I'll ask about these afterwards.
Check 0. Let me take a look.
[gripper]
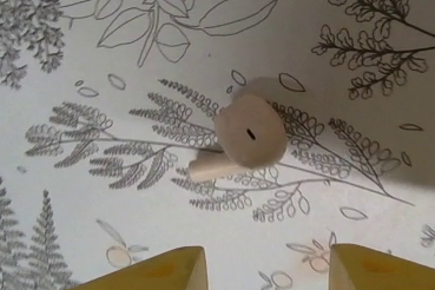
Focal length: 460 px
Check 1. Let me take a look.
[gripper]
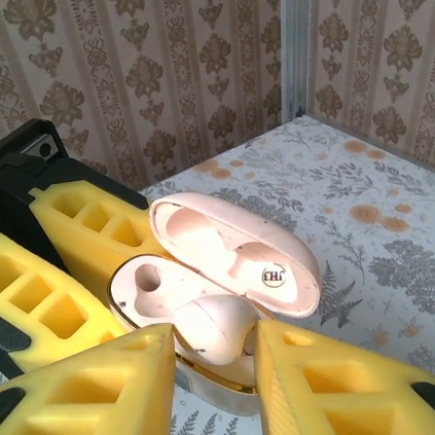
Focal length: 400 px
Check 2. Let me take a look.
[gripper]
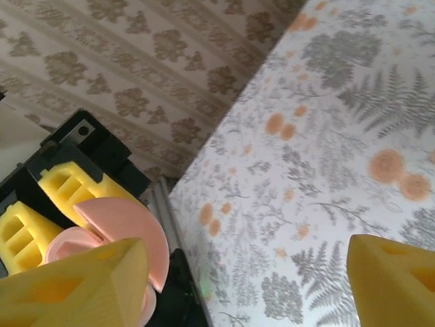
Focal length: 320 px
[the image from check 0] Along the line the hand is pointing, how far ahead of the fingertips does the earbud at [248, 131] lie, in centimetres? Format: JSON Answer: {"result_cm": 2.4}
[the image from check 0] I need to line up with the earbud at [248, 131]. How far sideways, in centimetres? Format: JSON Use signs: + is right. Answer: {"right_cm": -0.4}
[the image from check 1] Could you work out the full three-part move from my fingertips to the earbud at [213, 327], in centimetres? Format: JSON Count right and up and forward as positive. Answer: {"right_cm": -0.1, "up_cm": 1.1, "forward_cm": -0.7}
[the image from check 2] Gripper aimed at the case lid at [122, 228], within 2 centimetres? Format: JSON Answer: {"result": false}
